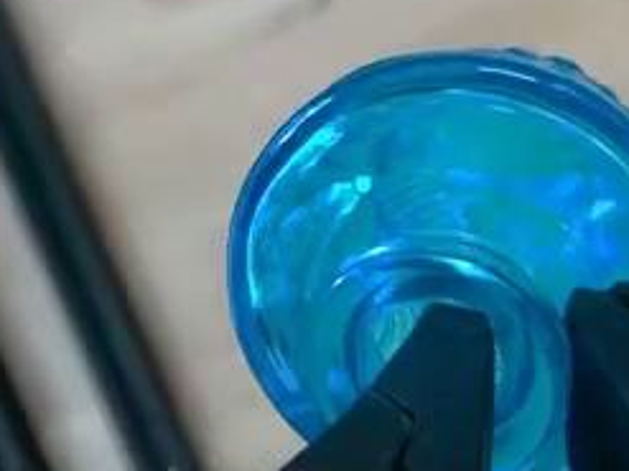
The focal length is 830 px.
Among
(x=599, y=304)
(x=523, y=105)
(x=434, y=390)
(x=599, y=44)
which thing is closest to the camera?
(x=434, y=390)

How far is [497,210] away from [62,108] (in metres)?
0.264

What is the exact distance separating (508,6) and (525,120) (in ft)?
0.740

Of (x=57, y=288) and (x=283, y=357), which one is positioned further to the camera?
(x=57, y=288)

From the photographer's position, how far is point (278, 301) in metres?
0.122

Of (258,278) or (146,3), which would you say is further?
(146,3)

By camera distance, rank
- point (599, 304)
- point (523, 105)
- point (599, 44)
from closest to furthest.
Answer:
point (599, 304), point (523, 105), point (599, 44)

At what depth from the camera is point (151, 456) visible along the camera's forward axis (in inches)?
13.48

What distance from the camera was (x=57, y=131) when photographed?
343mm

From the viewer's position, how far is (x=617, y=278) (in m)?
0.110

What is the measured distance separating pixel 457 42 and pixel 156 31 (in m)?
0.119

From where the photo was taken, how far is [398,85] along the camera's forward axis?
119 millimetres

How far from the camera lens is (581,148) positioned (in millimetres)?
113

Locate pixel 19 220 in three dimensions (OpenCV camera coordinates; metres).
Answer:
(-0.113, -0.007, 0.346)

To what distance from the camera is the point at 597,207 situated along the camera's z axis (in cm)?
11.1

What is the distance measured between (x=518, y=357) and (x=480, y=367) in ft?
0.097

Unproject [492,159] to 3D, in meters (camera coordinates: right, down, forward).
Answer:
(0.025, -0.011, 0.114)

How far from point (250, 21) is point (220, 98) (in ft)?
0.107

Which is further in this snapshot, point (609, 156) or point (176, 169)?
point (176, 169)

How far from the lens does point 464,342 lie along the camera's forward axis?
85 millimetres

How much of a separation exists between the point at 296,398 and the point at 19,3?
27.0 cm

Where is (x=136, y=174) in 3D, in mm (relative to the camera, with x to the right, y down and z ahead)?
(-68, -25, 342)

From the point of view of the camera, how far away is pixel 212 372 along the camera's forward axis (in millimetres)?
347
